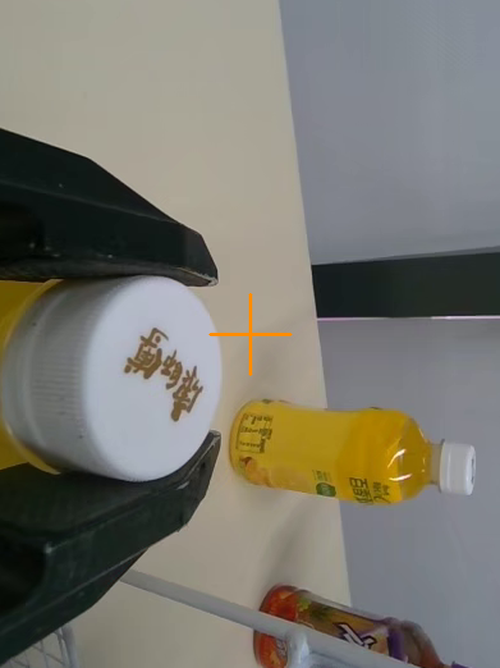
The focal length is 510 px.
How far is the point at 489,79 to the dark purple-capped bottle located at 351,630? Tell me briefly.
Straight line: 0.494 m.
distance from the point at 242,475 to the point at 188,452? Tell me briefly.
0.301 m
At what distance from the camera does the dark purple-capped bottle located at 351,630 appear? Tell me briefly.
That's 0.366 m.
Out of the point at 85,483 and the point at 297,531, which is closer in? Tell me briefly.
The point at 85,483 is nearer the lens.
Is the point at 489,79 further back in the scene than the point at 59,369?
Yes.
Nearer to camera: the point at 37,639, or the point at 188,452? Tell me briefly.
The point at 37,639 is in front.
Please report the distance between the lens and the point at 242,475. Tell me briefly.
About 0.371 m from the camera.
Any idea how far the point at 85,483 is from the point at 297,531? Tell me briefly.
It's about 0.414 m.
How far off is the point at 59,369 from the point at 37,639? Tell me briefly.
Looks like 0.032 m.
